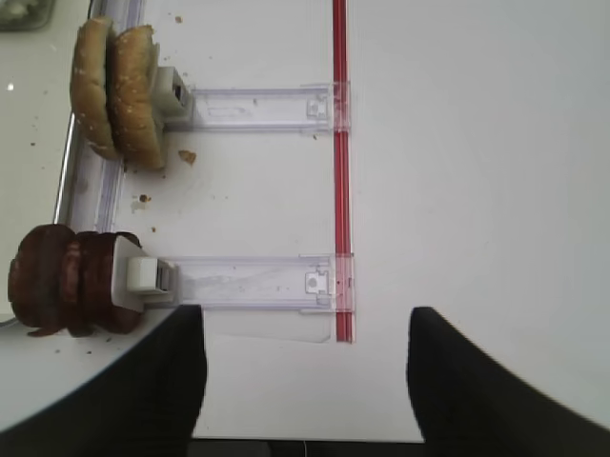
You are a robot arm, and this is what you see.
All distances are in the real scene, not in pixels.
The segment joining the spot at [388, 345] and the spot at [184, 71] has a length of 9.8 inches.
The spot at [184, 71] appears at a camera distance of 14.0 inches.
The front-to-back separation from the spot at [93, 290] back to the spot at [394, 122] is 3.4 inches.
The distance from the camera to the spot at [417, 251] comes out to 12.2 inches.
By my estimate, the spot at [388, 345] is 11.6 inches from the camera.
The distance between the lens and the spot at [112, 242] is 10.5 inches.
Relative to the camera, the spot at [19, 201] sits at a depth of 12.9 inches.
